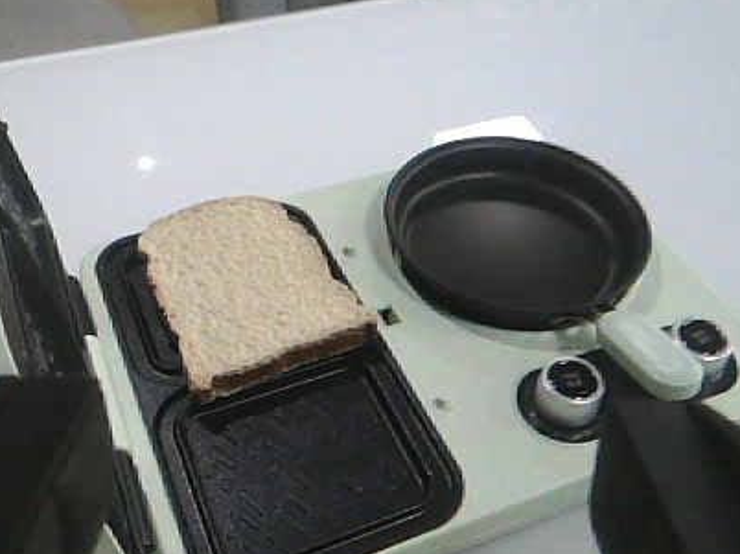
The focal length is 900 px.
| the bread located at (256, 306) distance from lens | 50 cm. |
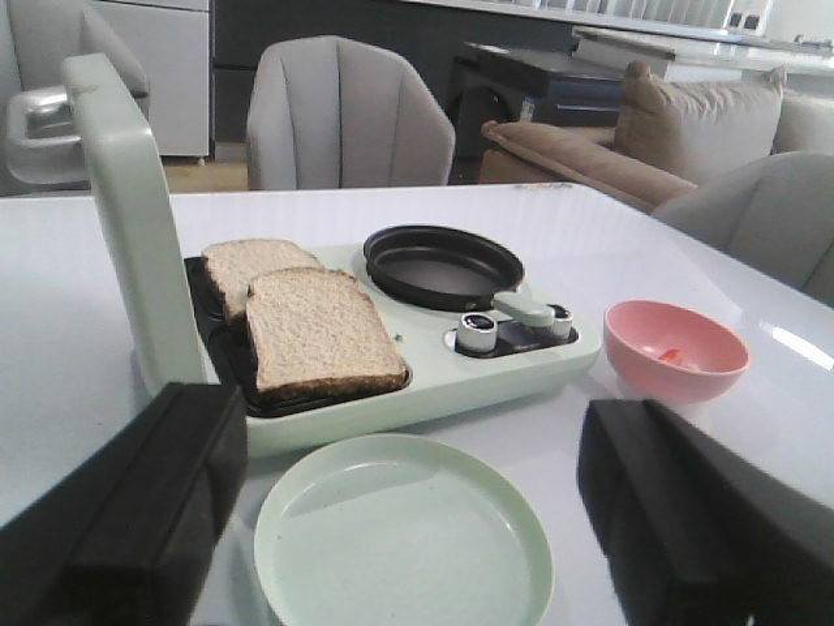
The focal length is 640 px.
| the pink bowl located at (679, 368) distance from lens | 55 cm. |
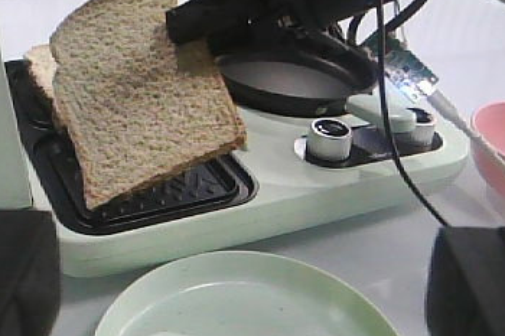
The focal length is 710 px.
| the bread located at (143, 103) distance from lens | 43 cm. |
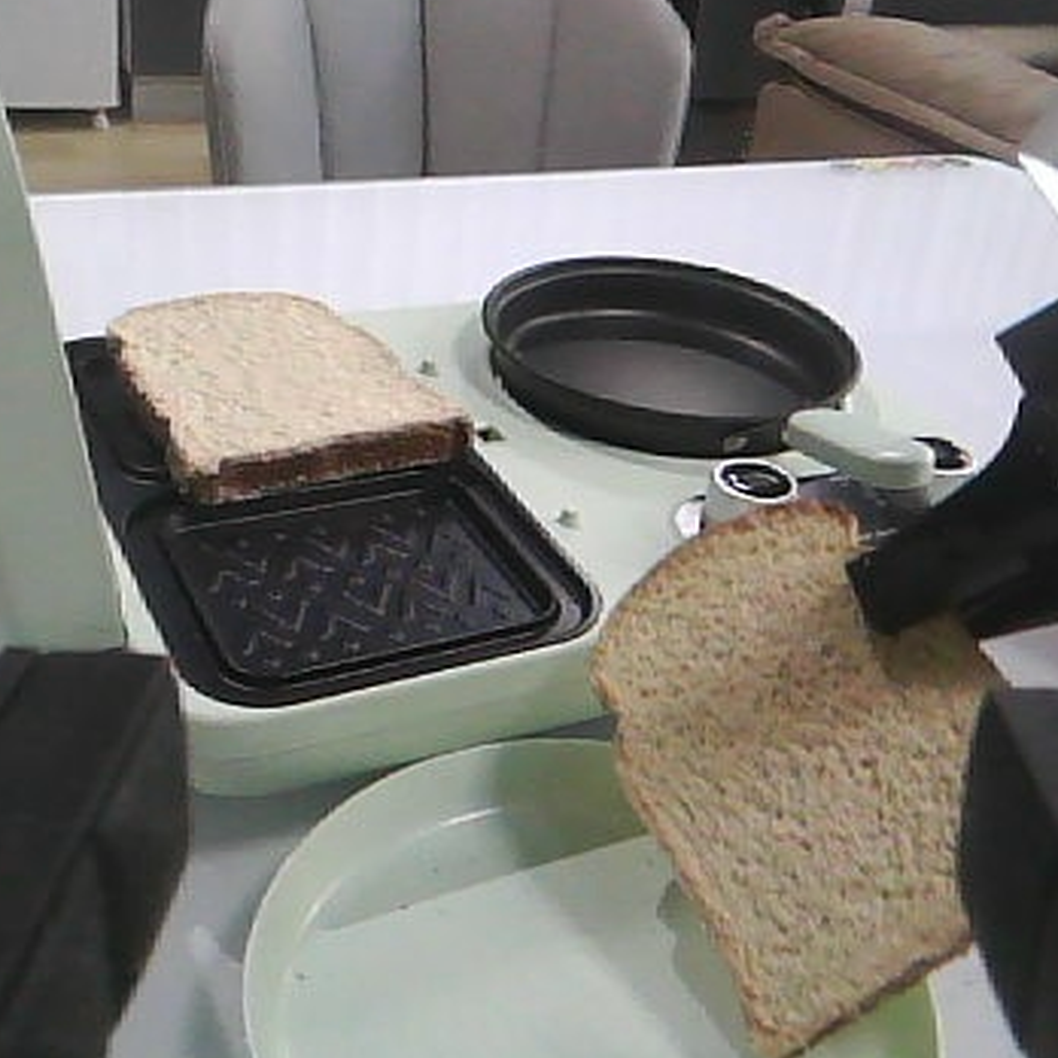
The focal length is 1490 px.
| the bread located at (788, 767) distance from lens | 39 cm. |
